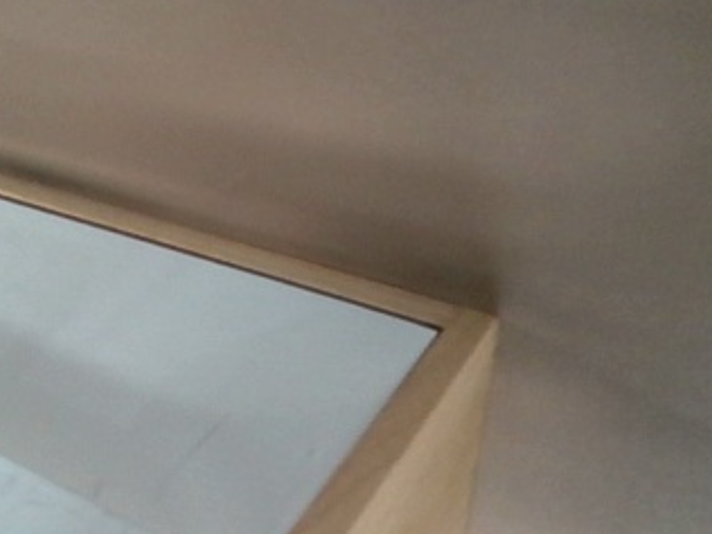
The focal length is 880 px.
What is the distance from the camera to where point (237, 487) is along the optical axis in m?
0.195

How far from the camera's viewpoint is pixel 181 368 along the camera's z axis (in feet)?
0.753

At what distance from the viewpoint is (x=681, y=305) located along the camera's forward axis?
0.224m

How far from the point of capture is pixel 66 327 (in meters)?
0.242

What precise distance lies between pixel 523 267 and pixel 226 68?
9.9cm

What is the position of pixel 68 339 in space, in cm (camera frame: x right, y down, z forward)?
(-8.1, 2.0, 23.8)

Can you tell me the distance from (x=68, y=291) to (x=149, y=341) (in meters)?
0.037

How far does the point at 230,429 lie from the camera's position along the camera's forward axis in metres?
0.211

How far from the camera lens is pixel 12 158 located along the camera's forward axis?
1.014ft

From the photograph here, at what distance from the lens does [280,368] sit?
0.231 m

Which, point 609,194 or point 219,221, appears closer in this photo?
point 609,194

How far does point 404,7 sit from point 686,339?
0.349 feet

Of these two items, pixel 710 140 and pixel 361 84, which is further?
pixel 361 84

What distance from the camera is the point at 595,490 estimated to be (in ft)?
0.867

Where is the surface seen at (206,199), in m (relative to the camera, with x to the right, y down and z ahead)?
(-0.048, -0.021, 0.277)

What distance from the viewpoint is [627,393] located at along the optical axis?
24.3 cm

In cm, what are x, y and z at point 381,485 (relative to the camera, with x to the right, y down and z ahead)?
(0.6, 5.0, 19.9)

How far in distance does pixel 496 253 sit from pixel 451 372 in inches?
1.35

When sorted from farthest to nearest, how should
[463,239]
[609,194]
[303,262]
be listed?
[303,262] → [463,239] → [609,194]

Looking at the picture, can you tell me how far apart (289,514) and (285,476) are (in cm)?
1.1

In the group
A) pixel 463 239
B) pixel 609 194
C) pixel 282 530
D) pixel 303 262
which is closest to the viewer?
pixel 282 530

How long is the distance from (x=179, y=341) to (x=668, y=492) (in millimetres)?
143

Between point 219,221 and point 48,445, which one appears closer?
point 48,445
